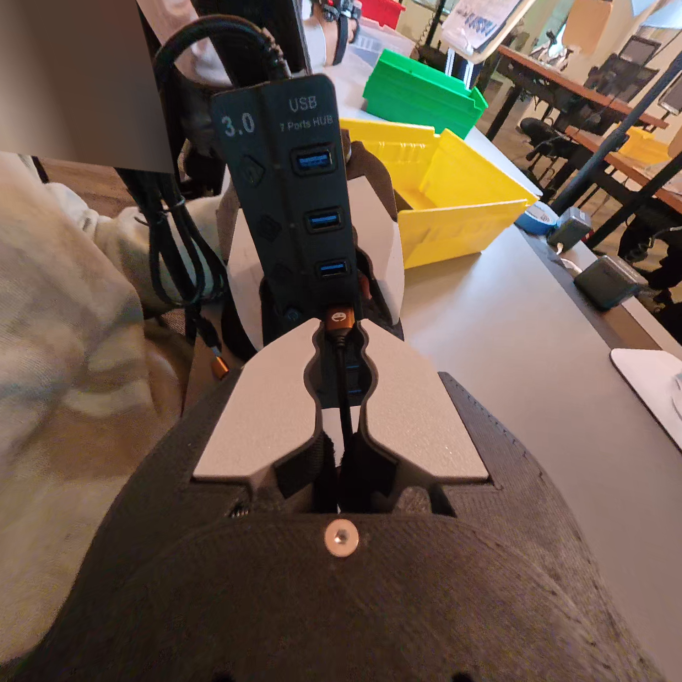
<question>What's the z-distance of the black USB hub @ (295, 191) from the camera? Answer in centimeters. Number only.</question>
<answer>11.2</answer>
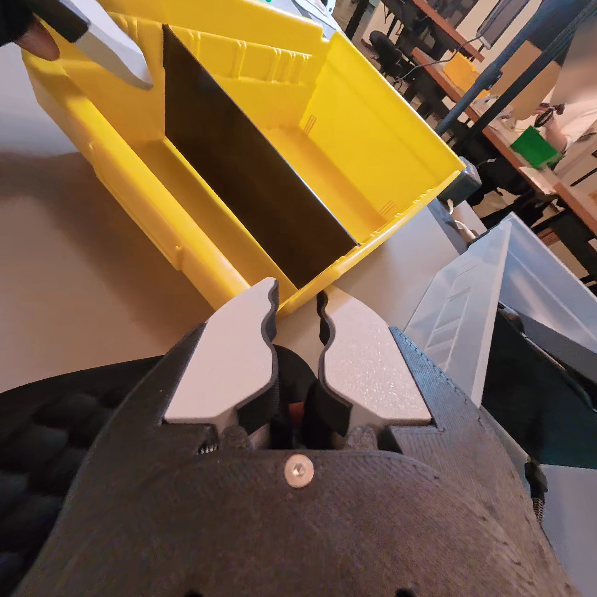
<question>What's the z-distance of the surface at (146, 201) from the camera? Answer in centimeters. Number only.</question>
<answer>12.9</answer>
